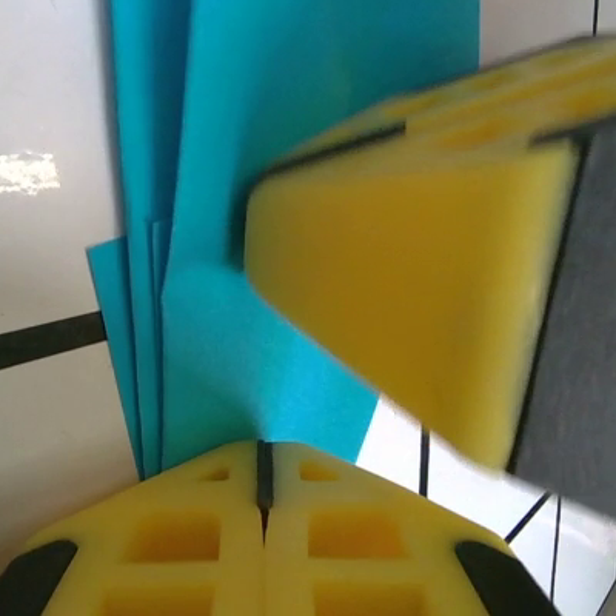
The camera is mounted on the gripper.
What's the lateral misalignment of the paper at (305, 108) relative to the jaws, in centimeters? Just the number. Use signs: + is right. 0.6
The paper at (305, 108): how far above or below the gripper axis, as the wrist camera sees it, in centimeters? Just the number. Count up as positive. 5.0
